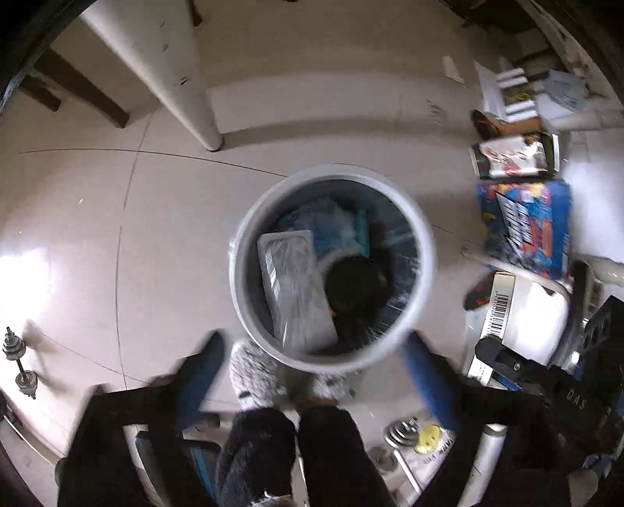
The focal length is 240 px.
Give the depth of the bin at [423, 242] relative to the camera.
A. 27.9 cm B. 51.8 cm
A
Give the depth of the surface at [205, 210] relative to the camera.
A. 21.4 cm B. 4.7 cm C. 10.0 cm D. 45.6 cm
D
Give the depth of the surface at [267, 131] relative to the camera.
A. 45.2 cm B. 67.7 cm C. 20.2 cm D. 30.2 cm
A
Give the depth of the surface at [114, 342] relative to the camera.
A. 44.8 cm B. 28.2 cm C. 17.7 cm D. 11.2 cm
A
